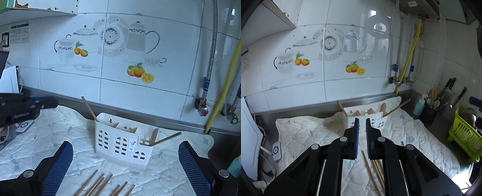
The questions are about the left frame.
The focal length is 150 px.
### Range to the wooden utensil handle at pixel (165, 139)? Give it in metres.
It's about 0.375 m away.

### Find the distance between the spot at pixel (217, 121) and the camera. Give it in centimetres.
About 50.9 cm.

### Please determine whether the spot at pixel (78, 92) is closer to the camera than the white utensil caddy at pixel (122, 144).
no

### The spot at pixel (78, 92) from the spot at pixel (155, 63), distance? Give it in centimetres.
They're about 34.2 cm apart.

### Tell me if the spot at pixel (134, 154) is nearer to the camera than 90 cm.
yes

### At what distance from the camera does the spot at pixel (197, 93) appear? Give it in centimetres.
Its depth is about 50.1 cm.

